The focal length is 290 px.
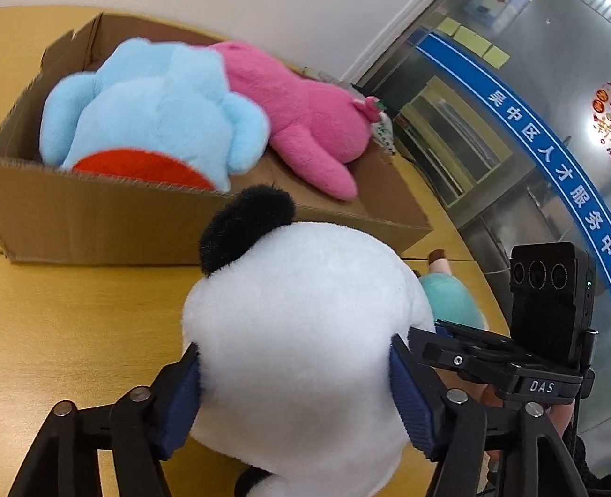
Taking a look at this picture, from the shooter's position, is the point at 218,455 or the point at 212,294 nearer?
the point at 212,294

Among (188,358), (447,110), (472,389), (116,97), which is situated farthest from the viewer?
(447,110)

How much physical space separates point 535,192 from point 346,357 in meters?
0.85

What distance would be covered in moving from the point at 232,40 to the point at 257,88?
619 millimetres

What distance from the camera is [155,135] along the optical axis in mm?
136

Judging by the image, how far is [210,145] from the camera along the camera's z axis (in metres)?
0.17

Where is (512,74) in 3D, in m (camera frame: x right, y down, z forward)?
(0.654, -0.556, 0.606)

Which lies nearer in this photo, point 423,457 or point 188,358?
point 188,358

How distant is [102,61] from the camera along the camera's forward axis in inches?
10.36

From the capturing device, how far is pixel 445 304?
245 mm

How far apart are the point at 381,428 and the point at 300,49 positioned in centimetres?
104.3

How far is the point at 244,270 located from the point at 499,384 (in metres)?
0.13

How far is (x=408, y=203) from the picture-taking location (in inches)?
14.94

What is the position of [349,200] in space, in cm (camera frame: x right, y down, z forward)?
(6.1, -6.7, 39.5)

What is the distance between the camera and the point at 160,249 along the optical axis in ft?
0.58

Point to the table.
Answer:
(21,321)

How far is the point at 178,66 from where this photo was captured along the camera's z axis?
16.5cm

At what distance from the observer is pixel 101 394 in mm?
116
